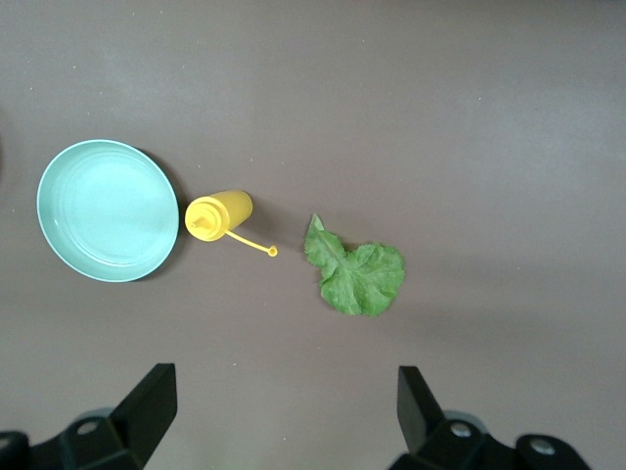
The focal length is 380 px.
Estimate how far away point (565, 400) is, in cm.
58.3
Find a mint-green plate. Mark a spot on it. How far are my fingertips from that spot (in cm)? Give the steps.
Where the fingertips would meet: at (290, 374), depth ≈ 16.4 cm
Mint-green plate: at (108, 208), depth ≈ 53.9 cm
Forward = object depth − fingertip depth = 53.9 − 16.4 = 37.5 cm
Right of the fingertips ≈ -28.6 cm
Down from the fingertips ≈ -10.1 cm
Distance = √(forward² + right² + down²) = √(37.5² + (-28.6)² + (-10.1)²) = 48.2 cm
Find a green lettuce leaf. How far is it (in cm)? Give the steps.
Location: (362, 281)
Opposite edges: (306, 254), (397, 292)
Size in pixels = √((397 − 306)² + (292 − 254)²) = 99 px
True size ≈ 14.3 cm
Distance = focal length × true size ÷ size in pixels = 380 × 14.3 ÷ 99 = 54.9 cm
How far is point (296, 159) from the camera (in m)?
0.523
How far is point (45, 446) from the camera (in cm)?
10.5
